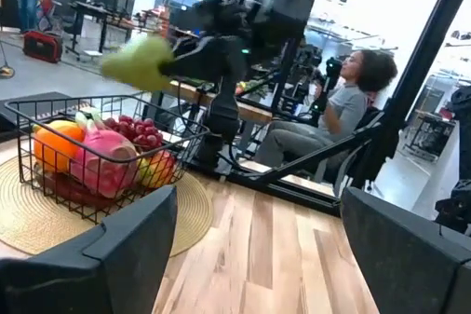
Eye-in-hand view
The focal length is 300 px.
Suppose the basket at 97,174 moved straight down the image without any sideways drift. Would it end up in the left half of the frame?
yes
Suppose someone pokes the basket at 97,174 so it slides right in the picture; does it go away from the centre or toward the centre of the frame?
toward the centre
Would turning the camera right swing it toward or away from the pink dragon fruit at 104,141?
away from
